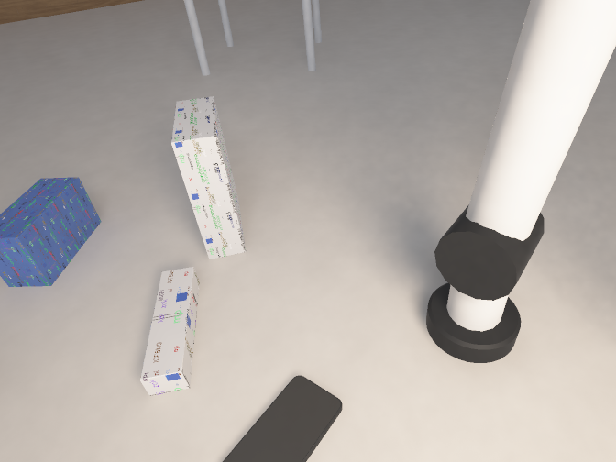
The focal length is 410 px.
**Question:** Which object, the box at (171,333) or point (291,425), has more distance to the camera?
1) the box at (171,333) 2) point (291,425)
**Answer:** 1

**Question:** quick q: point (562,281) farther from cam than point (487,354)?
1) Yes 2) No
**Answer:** 1

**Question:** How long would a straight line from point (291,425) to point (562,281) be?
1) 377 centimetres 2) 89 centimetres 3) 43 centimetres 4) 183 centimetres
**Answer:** 3

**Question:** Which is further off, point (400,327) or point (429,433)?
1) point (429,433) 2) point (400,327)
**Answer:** 2

